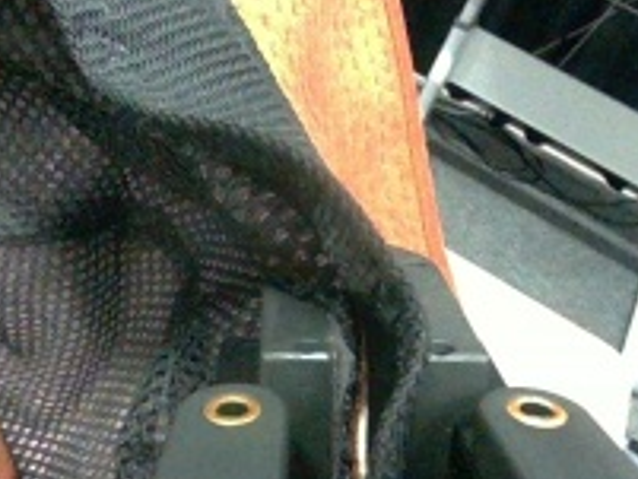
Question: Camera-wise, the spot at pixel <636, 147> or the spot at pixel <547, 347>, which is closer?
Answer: The spot at pixel <547, 347> is closer to the camera.

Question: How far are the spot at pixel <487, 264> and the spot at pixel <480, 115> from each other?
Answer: They're about 0.70 meters apart.

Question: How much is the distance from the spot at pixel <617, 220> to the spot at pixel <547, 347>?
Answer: Around 1.61 meters.

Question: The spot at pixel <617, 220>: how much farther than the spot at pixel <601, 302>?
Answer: About 0.30 meters.

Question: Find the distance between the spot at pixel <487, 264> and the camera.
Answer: I'd say 1.65 meters.

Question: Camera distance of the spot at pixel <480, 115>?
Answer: Somewhere near 2.19 meters.

